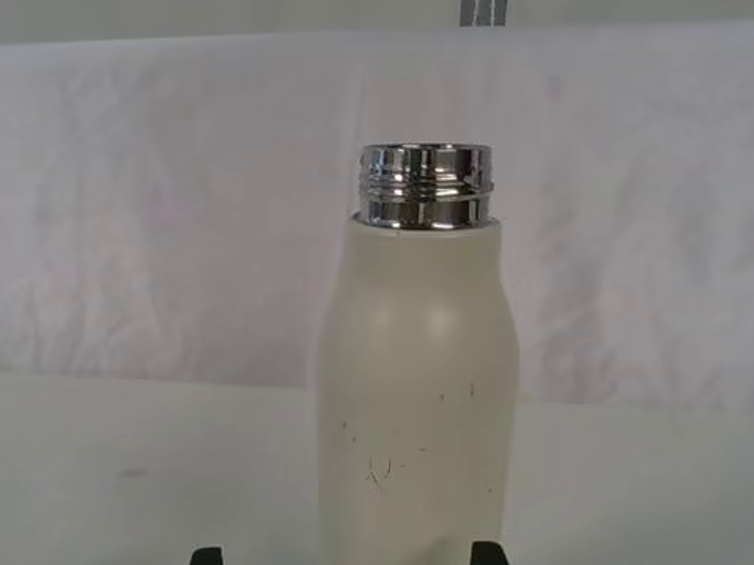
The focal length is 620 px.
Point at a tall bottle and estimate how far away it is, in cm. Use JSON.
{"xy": [417, 350], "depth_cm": 17.1}
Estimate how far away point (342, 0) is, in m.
0.703
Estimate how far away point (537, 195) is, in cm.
52.9
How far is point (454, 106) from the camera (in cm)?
51.4
